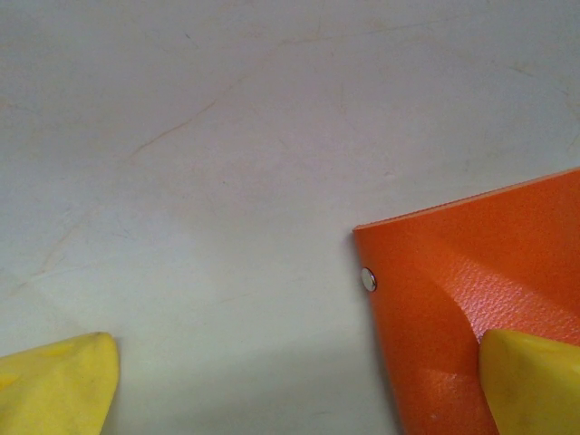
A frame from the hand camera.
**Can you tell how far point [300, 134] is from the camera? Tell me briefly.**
I'd say 10.0cm.

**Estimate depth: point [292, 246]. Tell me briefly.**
I'd say 9.9cm.

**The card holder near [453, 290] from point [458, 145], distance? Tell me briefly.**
Roughly 4.3cm in a straight line.

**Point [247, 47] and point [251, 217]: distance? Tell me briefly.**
It's about 4.8cm.

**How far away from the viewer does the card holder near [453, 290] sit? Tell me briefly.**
Somewhere near 8.9cm.

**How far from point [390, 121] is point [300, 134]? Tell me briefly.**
Straight line: 2.7cm.

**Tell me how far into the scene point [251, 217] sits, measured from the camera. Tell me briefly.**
Roughly 9.9cm.

